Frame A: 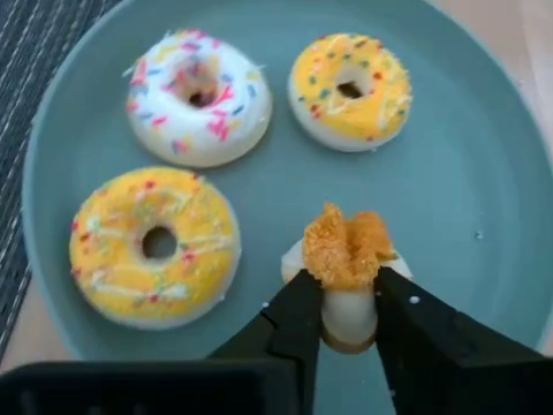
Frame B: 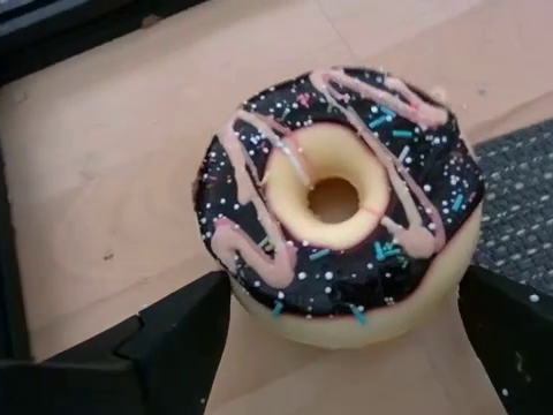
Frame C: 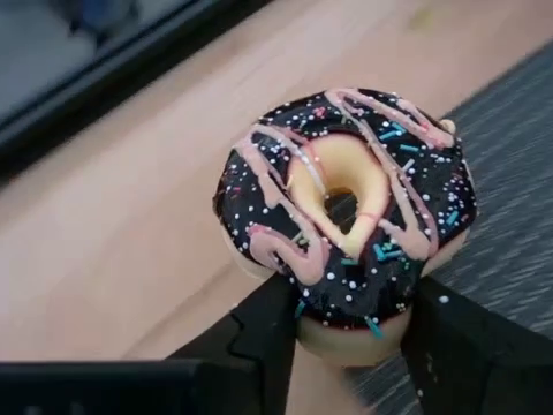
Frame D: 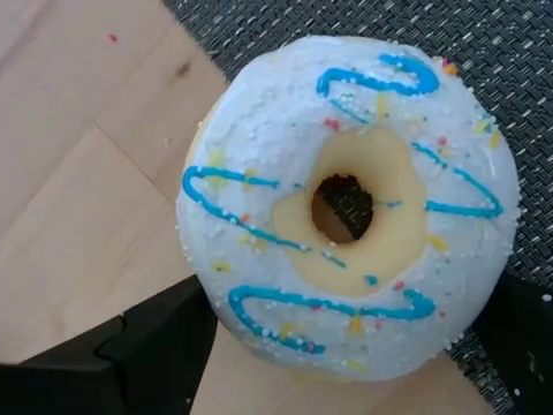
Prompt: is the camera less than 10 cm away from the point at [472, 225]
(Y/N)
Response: Y

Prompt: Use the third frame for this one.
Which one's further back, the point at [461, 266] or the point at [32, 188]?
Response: Between the point at [461, 266] and the point at [32, 188], the object deeper in the scene is the point at [32, 188].

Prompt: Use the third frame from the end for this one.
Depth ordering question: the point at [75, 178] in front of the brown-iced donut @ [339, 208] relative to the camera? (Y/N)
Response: N

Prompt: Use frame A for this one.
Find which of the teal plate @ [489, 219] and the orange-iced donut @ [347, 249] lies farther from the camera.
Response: Comparing the teal plate @ [489, 219] with the orange-iced donut @ [347, 249], the object at greater depth is the teal plate.

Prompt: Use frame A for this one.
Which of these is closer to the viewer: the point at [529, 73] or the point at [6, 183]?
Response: In the depth comparison of the point at [529, 73] and the point at [6, 183], the closer one is the point at [6, 183].

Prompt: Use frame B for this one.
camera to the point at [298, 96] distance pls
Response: The camera's distance to the point at [298, 96] comes out to 10.6 cm.

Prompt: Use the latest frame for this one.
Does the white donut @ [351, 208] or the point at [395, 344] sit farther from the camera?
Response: Between the white donut @ [351, 208] and the point at [395, 344], the greater distance from the camera belongs to the white donut @ [351, 208].

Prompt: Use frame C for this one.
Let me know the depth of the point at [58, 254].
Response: Along the camera's viewing axis, the point at [58, 254] is 16.6 cm out.

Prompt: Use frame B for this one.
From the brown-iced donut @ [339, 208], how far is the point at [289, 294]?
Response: Straight-line distance, the brown-iced donut @ [339, 208] to the point at [289, 294]: 2.8 cm.

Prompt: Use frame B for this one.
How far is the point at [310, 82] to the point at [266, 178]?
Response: The straight-line distance between the point at [310, 82] and the point at [266, 178] is 3.2 cm.

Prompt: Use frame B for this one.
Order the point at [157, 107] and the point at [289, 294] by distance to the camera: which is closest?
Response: Looking at the point at [157, 107] and the point at [289, 294], what sits nearer the lens is the point at [289, 294].

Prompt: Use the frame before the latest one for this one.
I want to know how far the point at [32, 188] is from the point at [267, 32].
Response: The real-world distance between the point at [32, 188] and the point at [267, 32] is approximately 14.4 cm.

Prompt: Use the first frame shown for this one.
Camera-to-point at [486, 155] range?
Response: The camera is separated from the point at [486, 155] by 15.1 cm.

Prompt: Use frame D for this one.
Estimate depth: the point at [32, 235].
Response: The distance from the camera to the point at [32, 235] is 13.5 cm.

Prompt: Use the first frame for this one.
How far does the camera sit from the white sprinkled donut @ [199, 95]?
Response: Judging by eye, the white sprinkled donut @ [199, 95] is 13.7 cm from the camera.

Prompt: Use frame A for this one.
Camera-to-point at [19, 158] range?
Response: The point at [19, 158] lies at roughly 13.2 cm from the camera.

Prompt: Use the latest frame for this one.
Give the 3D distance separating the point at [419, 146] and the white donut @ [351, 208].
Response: The straight-line distance between the point at [419, 146] and the white donut @ [351, 208] is 3.7 cm.

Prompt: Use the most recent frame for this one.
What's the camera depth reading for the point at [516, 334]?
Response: The distance from the camera to the point at [516, 334] is 8.0 cm.

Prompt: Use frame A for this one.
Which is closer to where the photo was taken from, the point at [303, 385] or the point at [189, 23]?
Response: Weighing the point at [303, 385] against the point at [189, 23] for camera distance, the nearer is the point at [303, 385].

